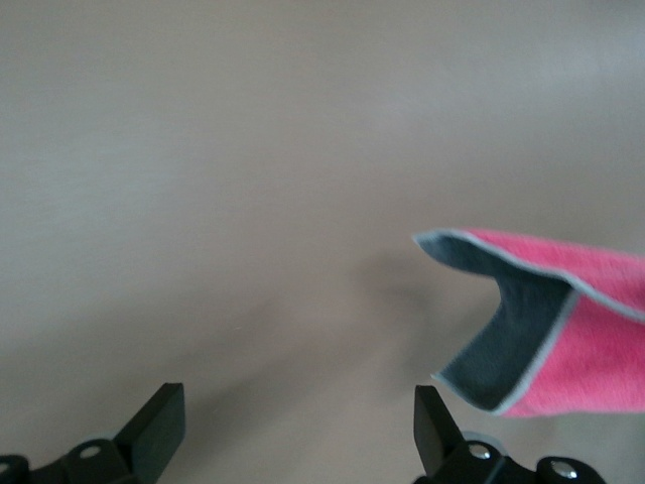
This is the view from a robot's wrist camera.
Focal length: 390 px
towel position in the image = (x=565, y=339)
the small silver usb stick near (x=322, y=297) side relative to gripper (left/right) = Small silver usb stick not visible.
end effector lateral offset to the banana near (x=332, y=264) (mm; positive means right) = Banana not found.
